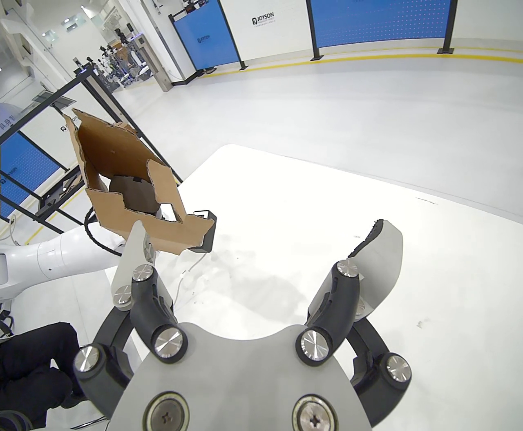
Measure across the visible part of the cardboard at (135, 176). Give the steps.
Actual size: about 6.4 cm
Endpoints: (94, 211), (158, 158)
Size in the image = sqrt((158 - 94)^2 + (211 - 158)^2) = 83 px
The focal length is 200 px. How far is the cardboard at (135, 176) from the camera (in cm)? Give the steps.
Distance = focal length * actual size / size in the image = 200 * 6.4 / 83 = 15.4 cm
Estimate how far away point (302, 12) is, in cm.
227.7
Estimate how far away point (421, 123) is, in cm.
133.2
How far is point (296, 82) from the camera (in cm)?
240.4
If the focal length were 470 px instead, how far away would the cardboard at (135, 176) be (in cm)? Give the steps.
Distance = focal length * actual size / size in the image = 470 * 6.4 / 83 = 36.2 cm
